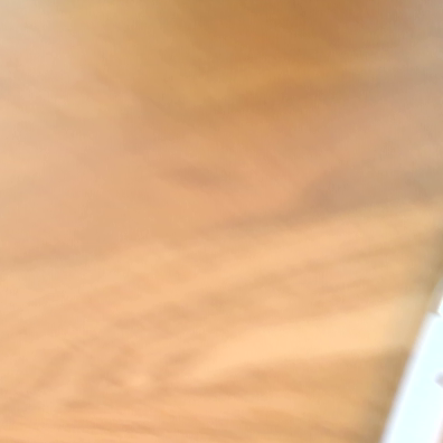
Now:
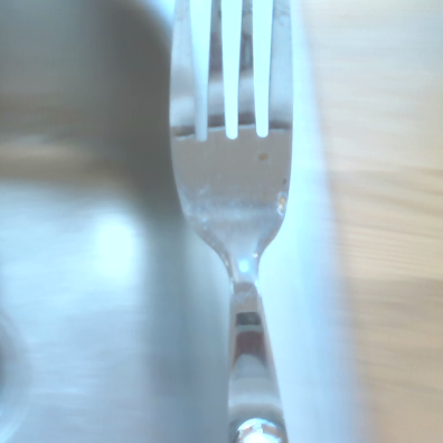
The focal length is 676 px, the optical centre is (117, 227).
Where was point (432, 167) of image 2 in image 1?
out of view
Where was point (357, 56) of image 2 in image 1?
out of view
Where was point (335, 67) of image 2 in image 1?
out of view
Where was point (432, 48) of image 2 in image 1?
out of view
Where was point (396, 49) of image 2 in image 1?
out of view
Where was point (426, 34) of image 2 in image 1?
out of view
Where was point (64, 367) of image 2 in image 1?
out of view
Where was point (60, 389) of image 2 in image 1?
out of view
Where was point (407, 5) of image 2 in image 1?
out of view
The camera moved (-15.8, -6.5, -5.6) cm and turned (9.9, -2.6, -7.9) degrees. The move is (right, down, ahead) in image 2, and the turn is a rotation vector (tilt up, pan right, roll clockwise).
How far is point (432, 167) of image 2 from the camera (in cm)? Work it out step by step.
Match in image 1: out of view, so can't triangulate
Depth ≈ 43.1 cm
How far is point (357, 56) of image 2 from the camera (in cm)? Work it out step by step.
Match in image 1: out of view, so can't triangulate
Depth ≈ 44.9 cm
